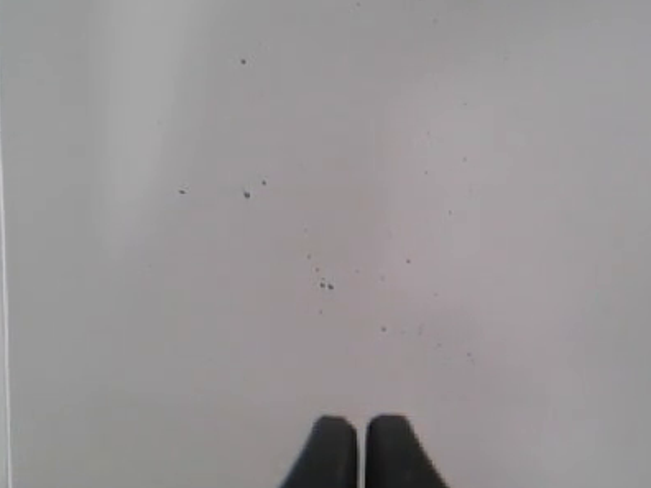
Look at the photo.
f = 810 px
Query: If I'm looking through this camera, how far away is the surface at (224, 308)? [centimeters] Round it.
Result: 83 cm
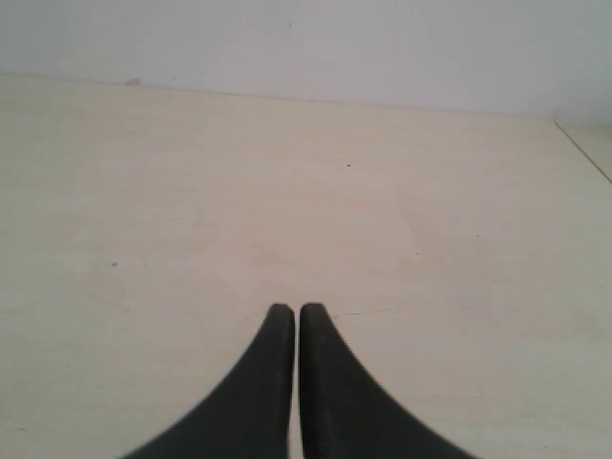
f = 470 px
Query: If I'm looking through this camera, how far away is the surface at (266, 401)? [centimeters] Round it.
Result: 7 cm
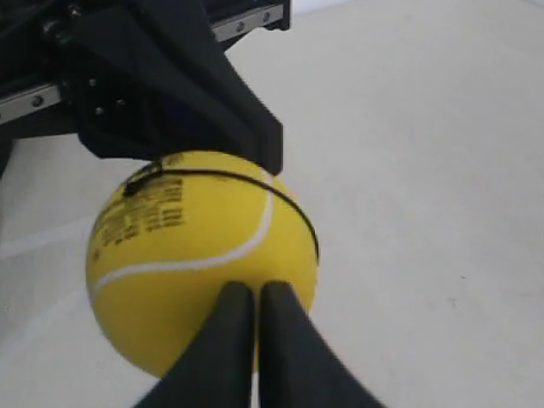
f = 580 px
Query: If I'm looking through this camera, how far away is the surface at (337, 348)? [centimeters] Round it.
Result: 36 cm
